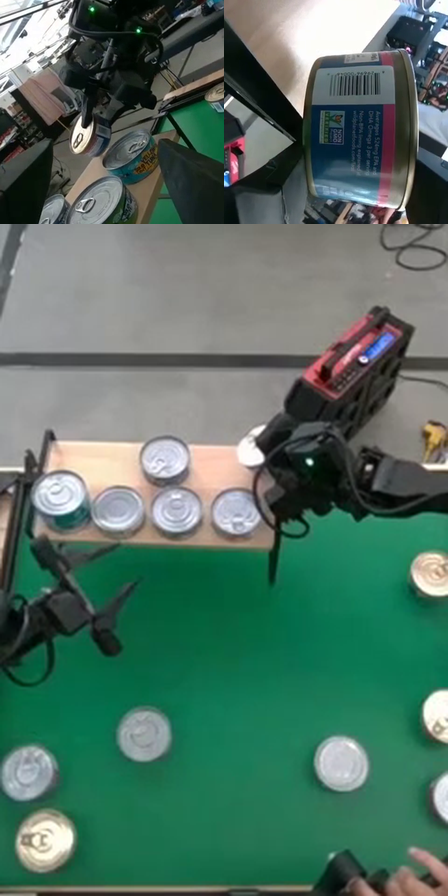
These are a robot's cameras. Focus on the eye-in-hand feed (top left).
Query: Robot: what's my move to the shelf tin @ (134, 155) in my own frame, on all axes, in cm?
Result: right 5.3, down 9.8 and forward 15.0
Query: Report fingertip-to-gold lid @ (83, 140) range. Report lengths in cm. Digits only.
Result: 27.6
